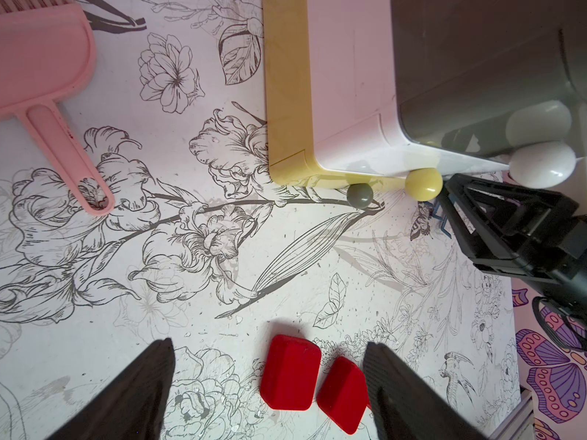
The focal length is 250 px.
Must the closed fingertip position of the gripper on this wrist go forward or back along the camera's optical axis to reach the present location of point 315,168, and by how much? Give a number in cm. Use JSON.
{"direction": "forward", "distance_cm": 10.1}

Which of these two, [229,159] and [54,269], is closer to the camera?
[54,269]

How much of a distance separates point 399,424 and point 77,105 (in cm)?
25.6

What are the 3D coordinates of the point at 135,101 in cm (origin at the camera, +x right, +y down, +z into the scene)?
(-13.0, -9.1, 19.1)

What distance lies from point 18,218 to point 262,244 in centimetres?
18.5

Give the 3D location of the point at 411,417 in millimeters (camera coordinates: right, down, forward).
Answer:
(36, 57, 81)

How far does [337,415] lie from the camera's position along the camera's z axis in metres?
0.270

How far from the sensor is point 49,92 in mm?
155

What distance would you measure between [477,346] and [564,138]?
1.602ft

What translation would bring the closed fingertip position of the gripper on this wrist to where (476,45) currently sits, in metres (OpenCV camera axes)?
(0.083, -0.116, 0.012)

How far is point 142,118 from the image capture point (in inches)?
7.60

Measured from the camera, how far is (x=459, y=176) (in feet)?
0.829

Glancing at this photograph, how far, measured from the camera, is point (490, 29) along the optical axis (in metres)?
0.104

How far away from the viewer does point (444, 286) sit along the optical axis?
1.478 feet

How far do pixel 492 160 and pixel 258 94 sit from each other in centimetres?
21.3

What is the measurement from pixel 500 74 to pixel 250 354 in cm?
25.5

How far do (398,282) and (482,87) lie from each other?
1.026 feet

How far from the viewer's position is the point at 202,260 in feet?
0.712

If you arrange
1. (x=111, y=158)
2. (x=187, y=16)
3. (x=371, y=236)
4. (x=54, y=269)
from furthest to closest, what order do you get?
(x=371, y=236) → (x=187, y=16) → (x=111, y=158) → (x=54, y=269)

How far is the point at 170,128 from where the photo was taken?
8.09 inches

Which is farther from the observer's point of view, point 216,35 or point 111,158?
point 216,35

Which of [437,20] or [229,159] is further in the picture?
[229,159]

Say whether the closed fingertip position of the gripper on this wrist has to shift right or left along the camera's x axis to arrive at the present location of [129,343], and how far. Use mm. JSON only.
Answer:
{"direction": "left", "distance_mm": 119}

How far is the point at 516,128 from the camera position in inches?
5.10

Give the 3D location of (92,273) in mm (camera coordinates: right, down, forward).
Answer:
(-149, 37, 171)

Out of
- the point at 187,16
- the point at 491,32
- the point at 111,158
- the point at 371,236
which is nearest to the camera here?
the point at 491,32

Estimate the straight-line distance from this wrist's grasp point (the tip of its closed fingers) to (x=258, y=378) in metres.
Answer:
0.180
